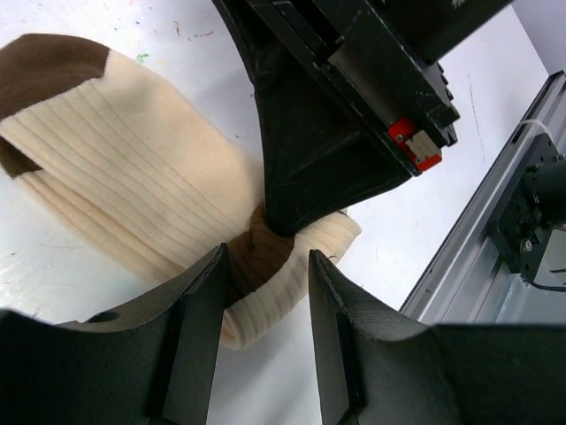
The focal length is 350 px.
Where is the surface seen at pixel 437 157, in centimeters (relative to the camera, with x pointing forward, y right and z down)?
(11.0, 5.0, -1.8)

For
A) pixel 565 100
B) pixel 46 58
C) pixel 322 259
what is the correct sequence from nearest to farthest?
1. pixel 322 259
2. pixel 46 58
3. pixel 565 100

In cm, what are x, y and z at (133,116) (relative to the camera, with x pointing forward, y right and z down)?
(16.3, -7.0, -4.7)

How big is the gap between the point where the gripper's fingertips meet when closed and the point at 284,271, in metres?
0.017

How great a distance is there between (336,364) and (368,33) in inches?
3.31

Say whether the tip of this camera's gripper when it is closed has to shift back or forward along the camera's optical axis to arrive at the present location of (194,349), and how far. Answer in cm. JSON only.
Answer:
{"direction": "back", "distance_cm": 5.5}

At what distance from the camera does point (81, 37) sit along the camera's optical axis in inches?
6.50

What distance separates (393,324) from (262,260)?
0.333 feet

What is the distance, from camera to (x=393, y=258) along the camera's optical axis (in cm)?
24.4

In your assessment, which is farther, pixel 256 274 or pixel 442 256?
pixel 442 256

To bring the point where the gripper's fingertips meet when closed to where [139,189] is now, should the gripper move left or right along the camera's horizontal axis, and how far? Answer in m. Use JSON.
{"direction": "left", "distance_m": 0.061}

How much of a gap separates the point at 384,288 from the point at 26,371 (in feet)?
0.723

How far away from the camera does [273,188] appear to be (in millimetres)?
162

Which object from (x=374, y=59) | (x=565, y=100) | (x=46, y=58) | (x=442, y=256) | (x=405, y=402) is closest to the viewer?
(x=405, y=402)

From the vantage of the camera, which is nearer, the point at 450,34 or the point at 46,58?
the point at 450,34

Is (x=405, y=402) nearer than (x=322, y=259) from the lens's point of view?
Yes

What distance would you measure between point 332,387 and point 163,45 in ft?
0.619

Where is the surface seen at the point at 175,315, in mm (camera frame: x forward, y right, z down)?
(80, -25, 23)

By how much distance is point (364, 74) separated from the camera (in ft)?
0.342

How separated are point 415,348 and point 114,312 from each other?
0.066 meters

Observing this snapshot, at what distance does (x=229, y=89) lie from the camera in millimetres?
204

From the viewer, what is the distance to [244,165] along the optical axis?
7.62 inches

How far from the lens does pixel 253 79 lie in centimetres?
12.4

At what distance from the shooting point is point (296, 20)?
0.344 ft

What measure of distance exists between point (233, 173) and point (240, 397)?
0.373 ft

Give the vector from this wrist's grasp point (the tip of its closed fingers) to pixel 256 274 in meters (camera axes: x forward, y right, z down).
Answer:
(0.016, -0.006, 0.011)

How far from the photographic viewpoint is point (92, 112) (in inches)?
5.98
